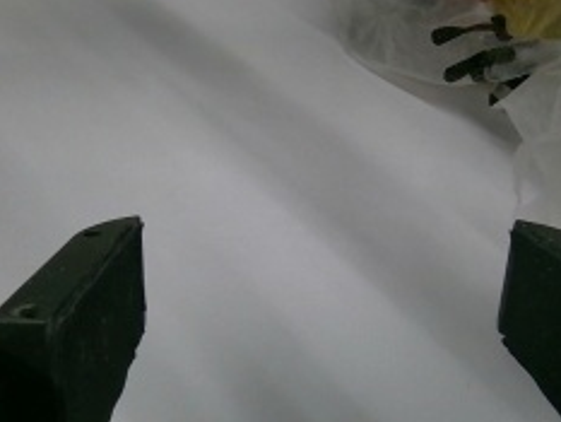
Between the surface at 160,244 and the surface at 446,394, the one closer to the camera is the surface at 446,394.
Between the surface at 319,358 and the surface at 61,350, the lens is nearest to the surface at 61,350.
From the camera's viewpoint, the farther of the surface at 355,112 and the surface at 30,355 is the surface at 355,112.
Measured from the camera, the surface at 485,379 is 0.152 m away.
